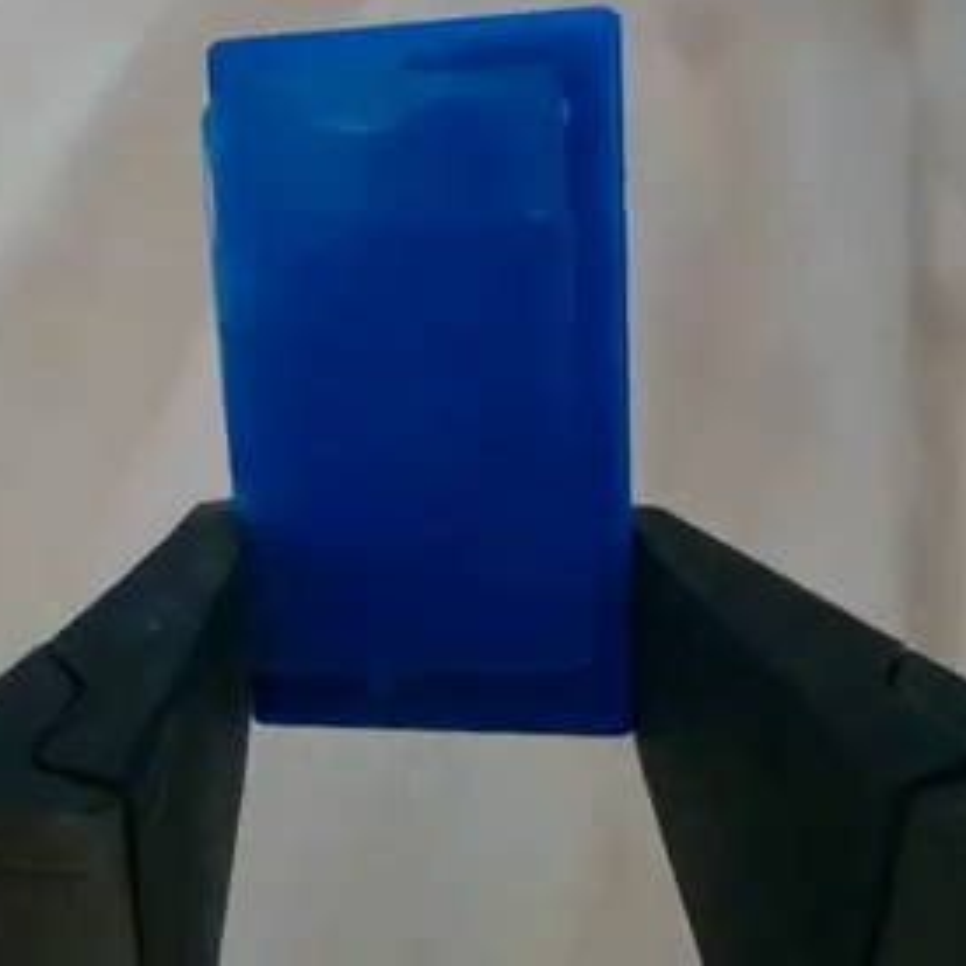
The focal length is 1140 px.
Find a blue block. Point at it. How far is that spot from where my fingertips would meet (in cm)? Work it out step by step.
Where the fingertips would meet: at (425, 547), depth ≈ 11.0 cm
Blue block: at (407, 141), depth ≈ 9.1 cm
Ahead = object depth − fingertip depth = 9.1 − 11.0 = -1.9 cm
Right of the fingertips ≈ -0.3 cm
Down from the fingertips ≈ -3.6 cm
Straight-line distance = √(ahead² + right² + down²) = √((-1.9)² + (-0.3)² + (-3.6)²) = 4.1 cm
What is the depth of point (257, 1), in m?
0.294
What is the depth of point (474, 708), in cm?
9.6
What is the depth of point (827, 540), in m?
0.204
